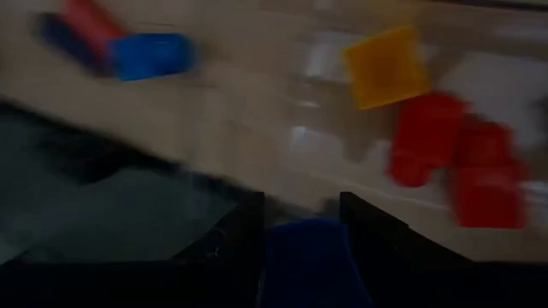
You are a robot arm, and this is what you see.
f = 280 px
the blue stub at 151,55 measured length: 6 cm
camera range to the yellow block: 13 cm
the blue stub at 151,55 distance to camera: 21 cm
